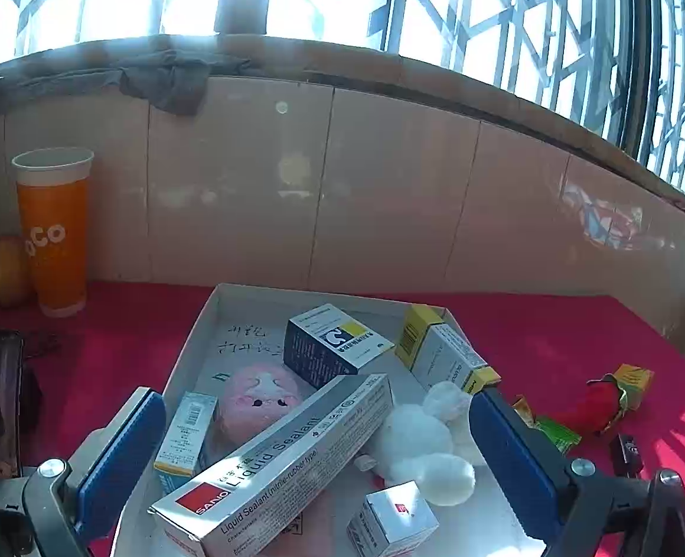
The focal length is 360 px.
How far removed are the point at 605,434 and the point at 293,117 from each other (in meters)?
0.48

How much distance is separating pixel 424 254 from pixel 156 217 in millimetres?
344

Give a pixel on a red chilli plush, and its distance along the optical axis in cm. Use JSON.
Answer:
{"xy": [591, 406], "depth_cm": 27.9}

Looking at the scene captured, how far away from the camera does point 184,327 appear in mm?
344

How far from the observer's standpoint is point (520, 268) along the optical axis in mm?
546

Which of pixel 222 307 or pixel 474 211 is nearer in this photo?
pixel 222 307

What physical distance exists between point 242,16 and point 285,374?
0.46 meters

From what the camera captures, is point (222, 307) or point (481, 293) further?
point (481, 293)

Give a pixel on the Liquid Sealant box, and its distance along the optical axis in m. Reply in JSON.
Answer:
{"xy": [281, 465], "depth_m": 0.158}

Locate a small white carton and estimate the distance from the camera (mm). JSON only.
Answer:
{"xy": [393, 524], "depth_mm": 154}

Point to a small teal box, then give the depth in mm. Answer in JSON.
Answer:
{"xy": [186, 436], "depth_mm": 193}

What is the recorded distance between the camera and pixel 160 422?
9.5cm

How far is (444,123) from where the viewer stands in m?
0.41

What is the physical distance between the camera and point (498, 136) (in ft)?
1.43

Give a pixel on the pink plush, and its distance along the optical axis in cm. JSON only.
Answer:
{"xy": [257, 397], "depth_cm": 22.8}

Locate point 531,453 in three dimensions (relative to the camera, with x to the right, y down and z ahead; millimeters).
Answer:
(47, 42, 73)

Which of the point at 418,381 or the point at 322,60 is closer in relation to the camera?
the point at 418,381

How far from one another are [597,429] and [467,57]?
655mm

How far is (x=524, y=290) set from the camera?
57.0 centimetres

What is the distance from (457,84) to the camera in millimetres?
425

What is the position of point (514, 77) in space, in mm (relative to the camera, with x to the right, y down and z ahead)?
(372, -424, 627)

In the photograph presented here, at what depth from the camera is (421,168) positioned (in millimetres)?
429

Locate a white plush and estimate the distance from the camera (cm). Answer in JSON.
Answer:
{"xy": [426, 441], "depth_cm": 21.4}
